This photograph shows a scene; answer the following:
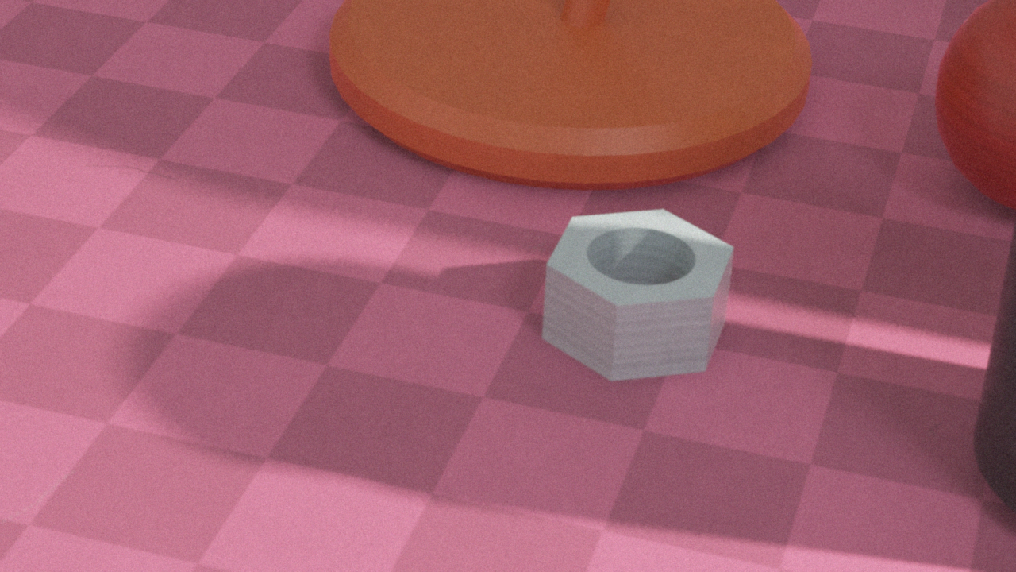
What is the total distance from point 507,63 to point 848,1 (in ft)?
0.450

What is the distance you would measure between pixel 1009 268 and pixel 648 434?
8.6cm

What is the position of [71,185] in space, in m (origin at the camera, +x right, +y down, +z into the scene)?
(-0.111, -0.025, 0.552)

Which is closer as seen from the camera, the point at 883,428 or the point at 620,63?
the point at 883,428

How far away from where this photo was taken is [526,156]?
0.551m

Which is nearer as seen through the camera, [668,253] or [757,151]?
[668,253]

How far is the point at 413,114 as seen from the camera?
562 mm

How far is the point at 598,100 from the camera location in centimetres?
56.5

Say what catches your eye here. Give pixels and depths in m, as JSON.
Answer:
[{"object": "nut", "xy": [636, 314], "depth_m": 0.481}]

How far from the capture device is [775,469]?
46.4cm

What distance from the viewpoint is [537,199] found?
55.6 centimetres

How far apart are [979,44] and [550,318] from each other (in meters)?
0.132

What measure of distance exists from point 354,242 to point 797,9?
0.191 meters

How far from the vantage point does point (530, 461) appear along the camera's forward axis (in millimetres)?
463

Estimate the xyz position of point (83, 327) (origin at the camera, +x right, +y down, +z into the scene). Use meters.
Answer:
(-0.097, 0.010, 0.498)

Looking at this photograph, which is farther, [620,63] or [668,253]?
[620,63]

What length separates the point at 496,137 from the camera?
0.553 meters

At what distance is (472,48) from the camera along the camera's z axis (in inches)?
23.10
